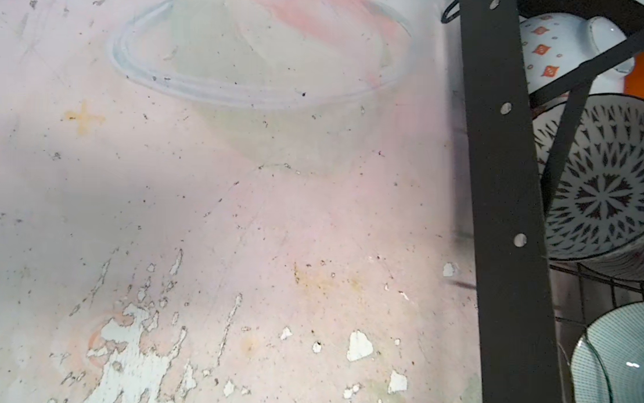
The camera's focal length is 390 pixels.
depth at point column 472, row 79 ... 14 in.
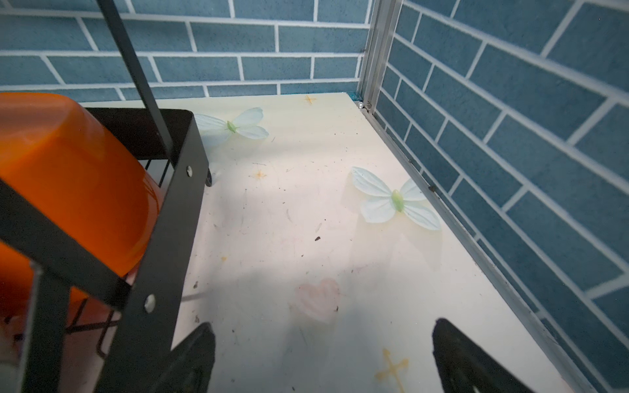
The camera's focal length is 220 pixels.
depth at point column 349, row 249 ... 8 in.
